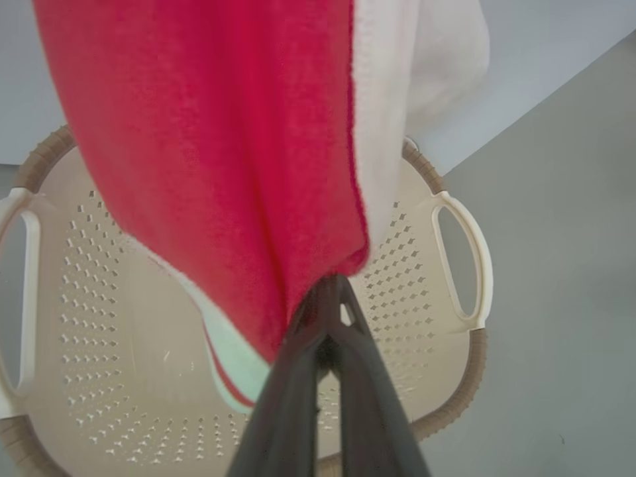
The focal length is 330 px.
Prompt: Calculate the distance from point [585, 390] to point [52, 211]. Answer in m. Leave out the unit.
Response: 0.648

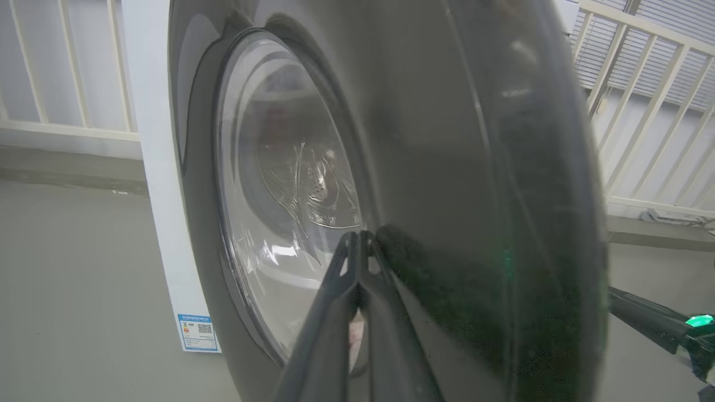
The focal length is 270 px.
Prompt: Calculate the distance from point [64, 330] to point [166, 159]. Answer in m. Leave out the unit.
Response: 0.587

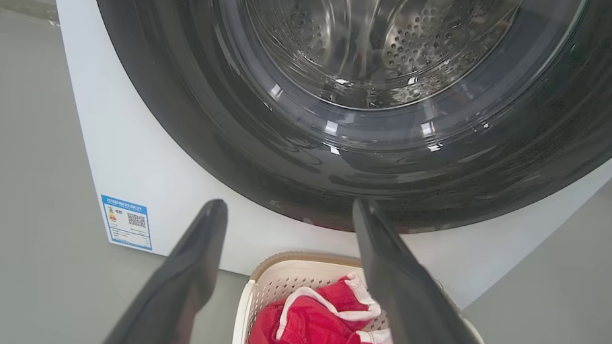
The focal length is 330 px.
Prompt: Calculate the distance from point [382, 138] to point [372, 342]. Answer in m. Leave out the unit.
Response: 0.267

